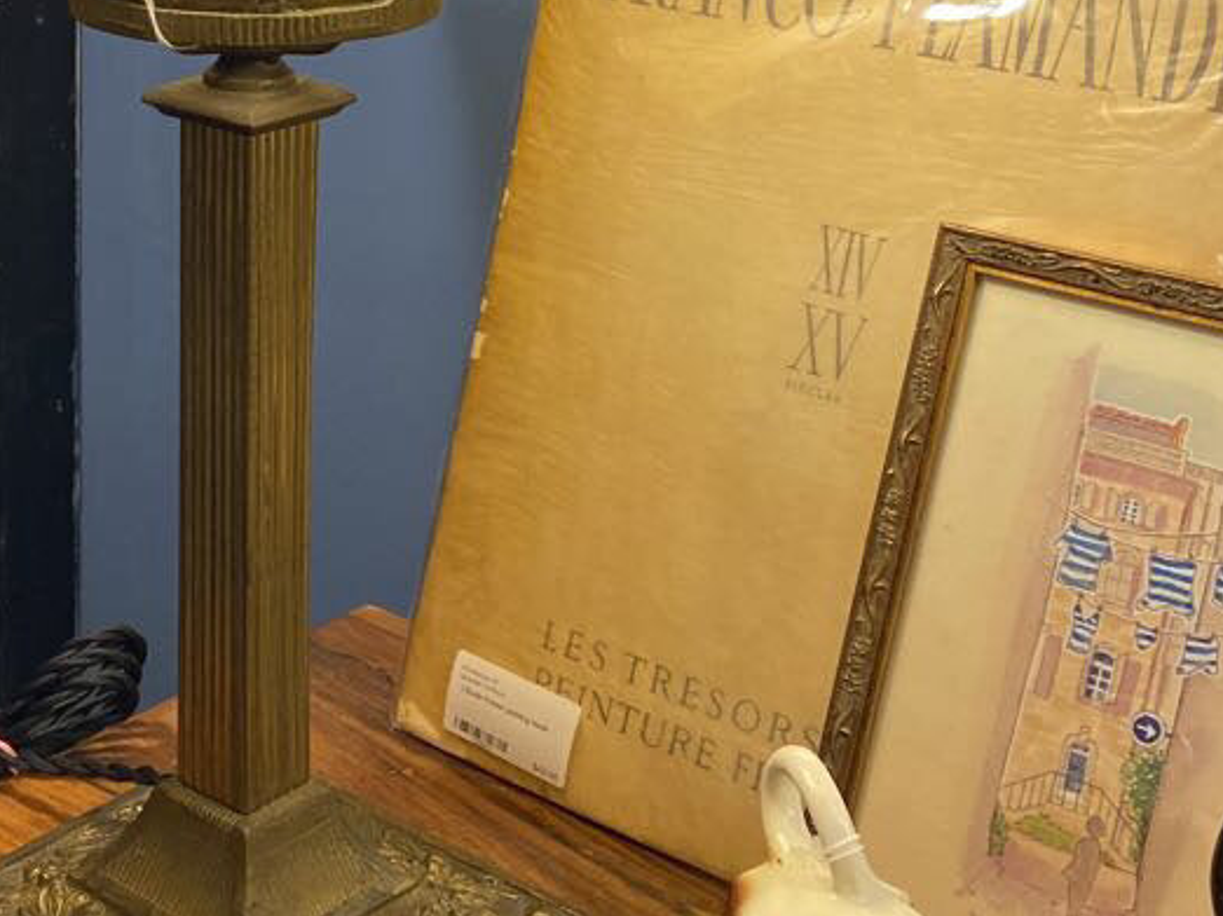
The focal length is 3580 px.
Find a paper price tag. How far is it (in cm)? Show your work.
Pixel: (511, 715)
Edges: (448, 673), (570, 760)
Size in pixels = √((570 - 448)² + (760 - 673)²) = 150 px
Physical size ≈ 5.0 cm
Depth = focal length · physical size / size in pixels = 3580 · 5.0 / 150 = 119.3 cm
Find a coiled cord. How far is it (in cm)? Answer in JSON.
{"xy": [45, 729], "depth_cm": 125.2}
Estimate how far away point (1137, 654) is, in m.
1.03
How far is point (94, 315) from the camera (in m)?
1.54
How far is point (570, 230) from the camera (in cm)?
118.6
